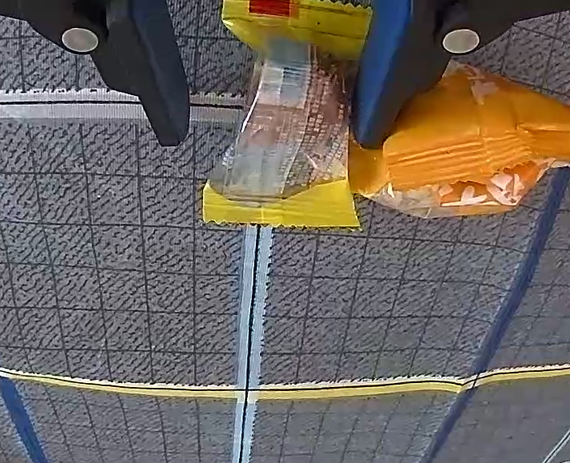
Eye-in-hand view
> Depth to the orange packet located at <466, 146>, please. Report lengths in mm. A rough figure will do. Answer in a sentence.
From the lens, the orange packet located at <466, 146> is about 103mm away.
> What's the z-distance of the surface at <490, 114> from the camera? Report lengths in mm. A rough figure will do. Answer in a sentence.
The photo places the surface at <490, 114> at a depth of 103mm.
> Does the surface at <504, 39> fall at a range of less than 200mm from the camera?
Yes.
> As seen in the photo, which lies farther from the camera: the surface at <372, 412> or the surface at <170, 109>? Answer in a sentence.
As for the surface at <372, 412> and the surface at <170, 109>, the farther away is the surface at <372, 412>.
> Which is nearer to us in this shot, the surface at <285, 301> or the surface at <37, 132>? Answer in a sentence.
Weighing the surface at <285, 301> against the surface at <37, 132> for camera distance, the nearer is the surface at <37, 132>.
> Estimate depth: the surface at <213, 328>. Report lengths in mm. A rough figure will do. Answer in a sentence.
In this image, the depth of the surface at <213, 328> is roughly 172mm.
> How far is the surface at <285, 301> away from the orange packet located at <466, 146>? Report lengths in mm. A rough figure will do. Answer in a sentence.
The 3D distance between the surface at <285, 301> and the orange packet located at <466, 146> comes to 89mm.
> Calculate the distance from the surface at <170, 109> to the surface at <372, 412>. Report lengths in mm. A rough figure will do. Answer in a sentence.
The 3D distance between the surface at <170, 109> and the surface at <372, 412> comes to 165mm.
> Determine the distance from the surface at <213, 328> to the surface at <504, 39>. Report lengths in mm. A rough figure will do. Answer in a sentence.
Taking depth into account, the surface at <213, 328> and the surface at <504, 39> are 136mm apart.
